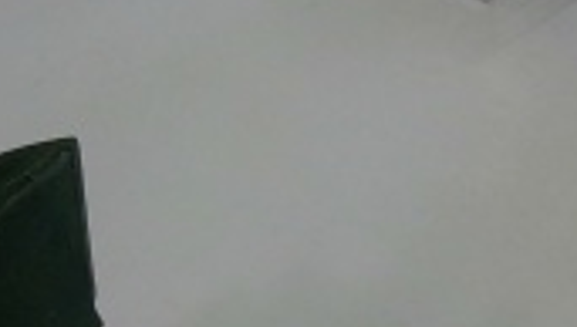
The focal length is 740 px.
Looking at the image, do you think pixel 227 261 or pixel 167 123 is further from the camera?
pixel 167 123

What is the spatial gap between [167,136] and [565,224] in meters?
0.168

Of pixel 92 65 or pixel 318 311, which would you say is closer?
pixel 318 311

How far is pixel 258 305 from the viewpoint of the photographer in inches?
10.28

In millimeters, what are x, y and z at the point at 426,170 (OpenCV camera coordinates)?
(58, 3, 302)

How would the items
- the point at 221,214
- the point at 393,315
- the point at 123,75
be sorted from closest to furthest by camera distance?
1. the point at 393,315
2. the point at 221,214
3. the point at 123,75

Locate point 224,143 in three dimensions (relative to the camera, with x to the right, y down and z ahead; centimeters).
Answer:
(-2.6, -0.9, 31.3)

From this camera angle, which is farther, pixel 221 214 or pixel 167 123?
pixel 167 123

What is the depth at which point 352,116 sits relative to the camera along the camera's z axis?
32.4 centimetres

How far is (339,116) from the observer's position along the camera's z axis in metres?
0.324

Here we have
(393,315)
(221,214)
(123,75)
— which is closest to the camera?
(393,315)

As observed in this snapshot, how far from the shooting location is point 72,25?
0.366 metres

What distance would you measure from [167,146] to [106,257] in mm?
58

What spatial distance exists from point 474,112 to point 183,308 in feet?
0.505

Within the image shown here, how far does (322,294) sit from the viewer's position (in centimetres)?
26.3

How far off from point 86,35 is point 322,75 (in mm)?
115

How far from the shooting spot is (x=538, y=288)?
26.3 centimetres

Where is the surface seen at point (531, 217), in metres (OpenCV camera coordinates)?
(0.097, 0.022, 0.284)

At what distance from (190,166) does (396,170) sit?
8.4cm

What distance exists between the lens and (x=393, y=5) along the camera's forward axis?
1.244 ft

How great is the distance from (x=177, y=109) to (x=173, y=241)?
0.231ft

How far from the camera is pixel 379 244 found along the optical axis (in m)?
0.278

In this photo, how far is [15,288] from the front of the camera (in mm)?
76
